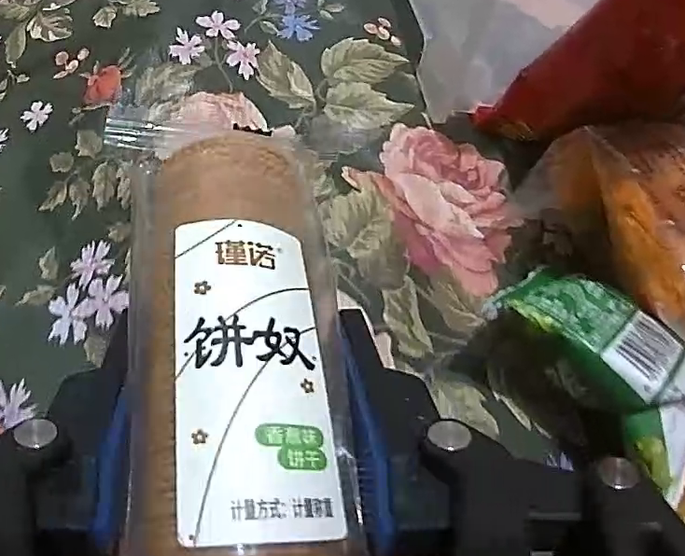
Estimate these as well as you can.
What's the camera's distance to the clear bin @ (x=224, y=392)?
This photo doesn't show any clear bin.
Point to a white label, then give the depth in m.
(x=250, y=362), 0.091 m
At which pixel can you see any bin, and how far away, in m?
I don't see the bin anywhere in the frame.
